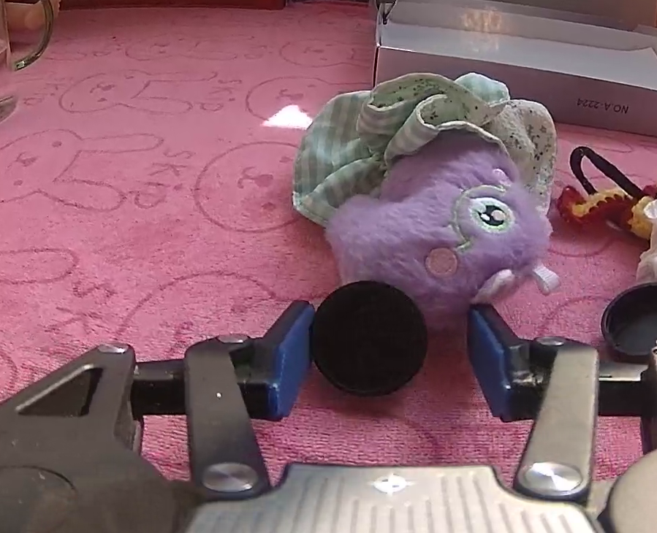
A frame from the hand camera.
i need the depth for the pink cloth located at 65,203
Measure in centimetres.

23.3 centimeters

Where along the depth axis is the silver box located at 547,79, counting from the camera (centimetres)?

30.7 centimeters

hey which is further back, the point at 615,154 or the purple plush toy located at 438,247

the point at 615,154

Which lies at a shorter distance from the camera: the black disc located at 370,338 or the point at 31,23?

the black disc located at 370,338

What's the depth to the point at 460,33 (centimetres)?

47.6 centimeters

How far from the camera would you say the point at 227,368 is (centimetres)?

9.5 centimeters

